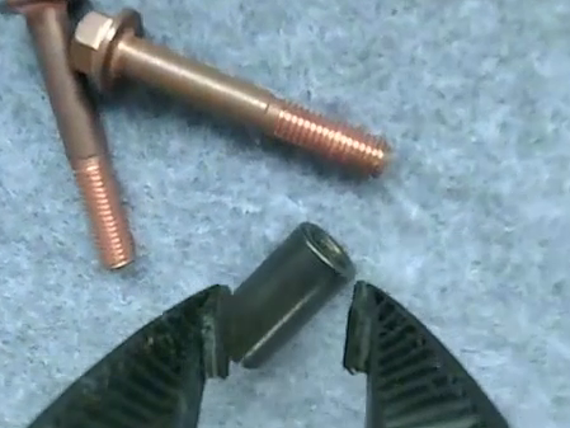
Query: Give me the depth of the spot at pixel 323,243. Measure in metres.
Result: Approximately 0.133 m
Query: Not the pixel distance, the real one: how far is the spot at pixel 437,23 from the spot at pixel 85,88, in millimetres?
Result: Approximately 83 mm
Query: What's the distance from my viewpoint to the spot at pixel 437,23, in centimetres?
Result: Approximately 12.6 cm
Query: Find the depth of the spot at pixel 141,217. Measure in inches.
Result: Approximately 5.8 in
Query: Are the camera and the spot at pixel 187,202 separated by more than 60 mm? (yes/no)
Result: Yes
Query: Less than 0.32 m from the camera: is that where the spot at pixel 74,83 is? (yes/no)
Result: Yes
